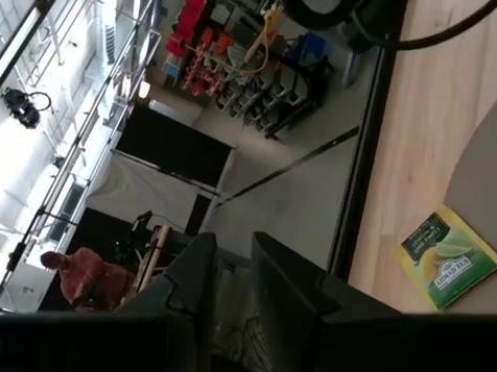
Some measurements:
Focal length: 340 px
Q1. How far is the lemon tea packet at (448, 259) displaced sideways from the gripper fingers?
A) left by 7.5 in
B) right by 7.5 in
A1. B

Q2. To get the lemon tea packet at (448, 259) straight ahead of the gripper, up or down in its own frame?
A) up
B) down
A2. B

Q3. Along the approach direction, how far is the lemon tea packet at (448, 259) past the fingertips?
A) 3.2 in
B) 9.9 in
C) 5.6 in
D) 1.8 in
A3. C

